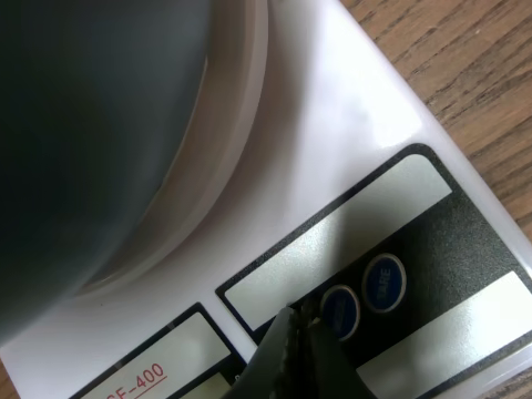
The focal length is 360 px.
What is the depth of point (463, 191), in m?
0.086
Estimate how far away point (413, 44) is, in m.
0.109
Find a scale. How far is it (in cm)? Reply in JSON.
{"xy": [355, 187], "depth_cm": 9.1}
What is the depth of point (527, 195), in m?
0.101
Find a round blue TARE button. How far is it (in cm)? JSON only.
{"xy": [385, 273], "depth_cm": 9.1}
